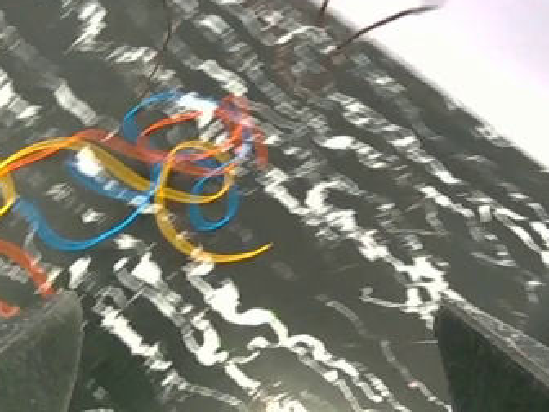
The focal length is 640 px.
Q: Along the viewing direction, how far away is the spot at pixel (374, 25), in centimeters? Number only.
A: 77.3
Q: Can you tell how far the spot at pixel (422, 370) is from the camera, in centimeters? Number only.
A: 49.1
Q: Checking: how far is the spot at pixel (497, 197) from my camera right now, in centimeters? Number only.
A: 65.1
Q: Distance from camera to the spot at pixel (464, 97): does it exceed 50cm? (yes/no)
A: yes
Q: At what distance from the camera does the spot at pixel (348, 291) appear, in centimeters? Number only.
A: 51.7
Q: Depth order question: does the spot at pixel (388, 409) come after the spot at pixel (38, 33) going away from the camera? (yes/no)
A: no
